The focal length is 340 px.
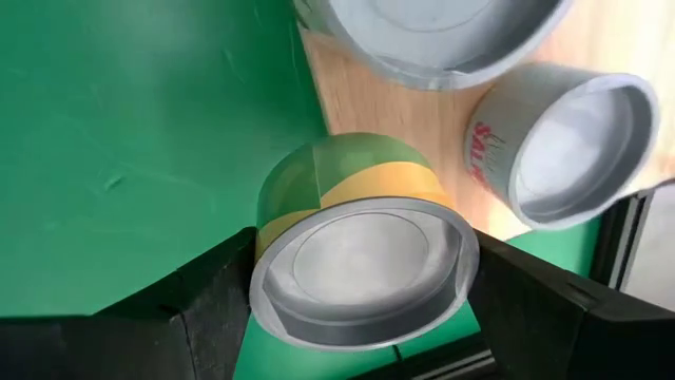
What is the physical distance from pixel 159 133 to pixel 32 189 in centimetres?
6.6

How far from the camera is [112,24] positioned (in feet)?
0.48

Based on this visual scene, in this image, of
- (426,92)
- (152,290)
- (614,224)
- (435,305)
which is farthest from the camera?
(614,224)

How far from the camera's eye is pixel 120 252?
189mm

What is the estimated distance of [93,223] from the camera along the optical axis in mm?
179

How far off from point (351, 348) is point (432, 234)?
0.04 m

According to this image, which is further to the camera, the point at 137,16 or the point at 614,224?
the point at 614,224

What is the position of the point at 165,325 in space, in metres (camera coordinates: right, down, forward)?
(-0.028, 0.022, 0.055)

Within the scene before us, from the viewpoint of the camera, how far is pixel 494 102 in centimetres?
14.4

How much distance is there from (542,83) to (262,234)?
12.1 cm

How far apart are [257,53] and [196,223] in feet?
0.32

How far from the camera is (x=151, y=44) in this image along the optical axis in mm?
151

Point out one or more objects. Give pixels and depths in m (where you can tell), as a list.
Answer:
- green-and-yellow can (359, 253): 0.096 m
- small red-lettered can (571, 143)

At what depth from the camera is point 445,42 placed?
78 mm

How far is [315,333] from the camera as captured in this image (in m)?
0.10

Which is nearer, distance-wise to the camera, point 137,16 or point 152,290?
point 152,290

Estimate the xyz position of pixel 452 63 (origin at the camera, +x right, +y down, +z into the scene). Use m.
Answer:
(0.028, -0.029, 0.080)

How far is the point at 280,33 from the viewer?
0.531 ft
